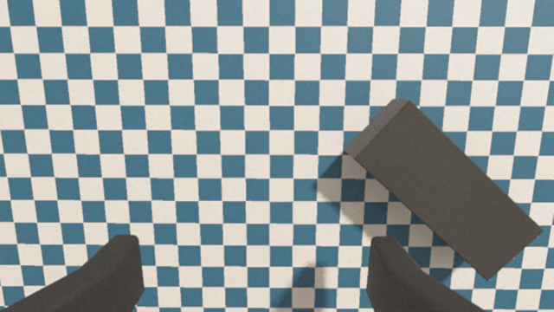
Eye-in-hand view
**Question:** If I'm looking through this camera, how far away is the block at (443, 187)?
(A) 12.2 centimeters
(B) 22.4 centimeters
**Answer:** A

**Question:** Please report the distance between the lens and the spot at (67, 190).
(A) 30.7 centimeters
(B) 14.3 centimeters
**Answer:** B

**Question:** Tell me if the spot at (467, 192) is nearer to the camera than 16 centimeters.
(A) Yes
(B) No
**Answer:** A

